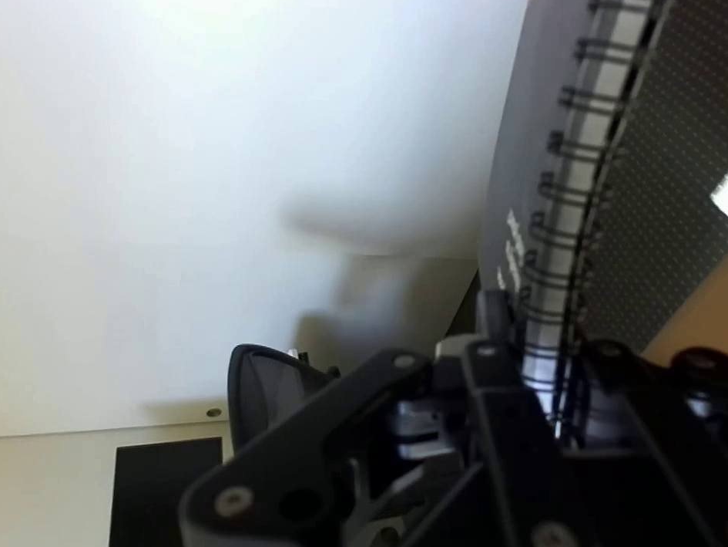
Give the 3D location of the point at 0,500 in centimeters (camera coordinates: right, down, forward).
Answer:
(-120.7, 75.8, 201.5)

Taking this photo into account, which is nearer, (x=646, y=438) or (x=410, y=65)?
(x=646, y=438)

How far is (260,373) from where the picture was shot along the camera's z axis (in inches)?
49.11

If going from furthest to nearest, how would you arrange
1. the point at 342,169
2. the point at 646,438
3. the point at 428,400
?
the point at 342,169 > the point at 428,400 > the point at 646,438

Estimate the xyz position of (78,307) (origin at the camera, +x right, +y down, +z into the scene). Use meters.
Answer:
(-0.836, 0.100, 1.757)

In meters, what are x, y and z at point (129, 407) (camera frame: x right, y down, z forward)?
(-0.834, 0.482, 2.120)

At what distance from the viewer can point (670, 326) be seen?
532mm

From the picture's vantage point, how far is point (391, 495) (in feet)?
0.377

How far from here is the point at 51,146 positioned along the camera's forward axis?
142.2 centimetres

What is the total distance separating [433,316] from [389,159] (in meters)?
0.791

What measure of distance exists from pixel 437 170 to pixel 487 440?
167.7 cm

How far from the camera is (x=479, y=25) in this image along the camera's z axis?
1.432 metres

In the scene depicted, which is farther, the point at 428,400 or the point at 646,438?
the point at 428,400

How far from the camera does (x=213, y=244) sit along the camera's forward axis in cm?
171.7

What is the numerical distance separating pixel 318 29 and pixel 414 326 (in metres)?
1.209

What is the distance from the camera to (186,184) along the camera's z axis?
156.4cm

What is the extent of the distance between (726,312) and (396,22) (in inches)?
45.53

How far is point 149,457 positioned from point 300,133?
132.5cm

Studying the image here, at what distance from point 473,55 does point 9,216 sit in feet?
4.121

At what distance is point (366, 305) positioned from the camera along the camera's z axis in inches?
81.96

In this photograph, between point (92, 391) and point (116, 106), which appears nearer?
point (116, 106)

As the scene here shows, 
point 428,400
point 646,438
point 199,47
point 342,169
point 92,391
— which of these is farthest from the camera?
point 92,391

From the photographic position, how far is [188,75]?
4.535 feet
